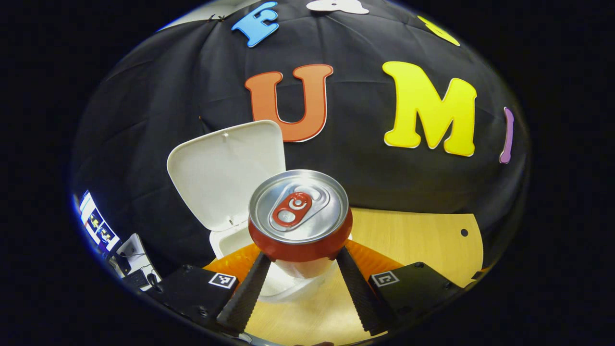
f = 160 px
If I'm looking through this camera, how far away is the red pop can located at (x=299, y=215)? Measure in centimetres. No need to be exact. 9 centimetres
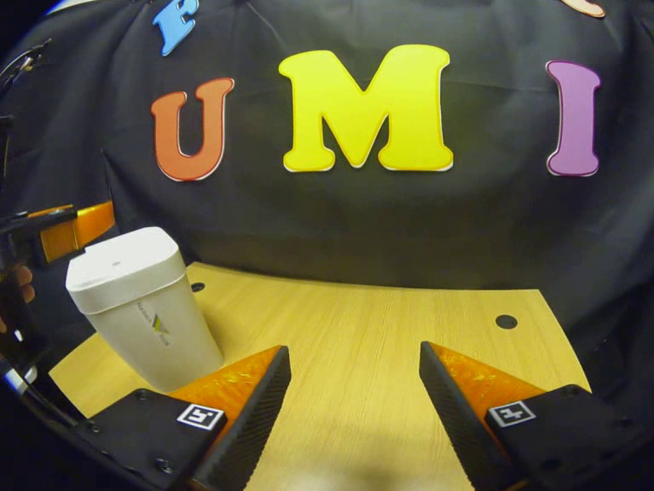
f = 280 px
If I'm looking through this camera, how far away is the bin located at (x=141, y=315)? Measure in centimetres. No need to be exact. 32 centimetres
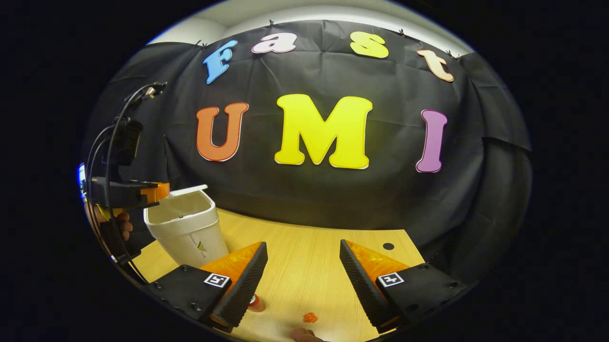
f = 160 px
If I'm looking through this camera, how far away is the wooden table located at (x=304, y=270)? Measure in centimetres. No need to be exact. 42 centimetres
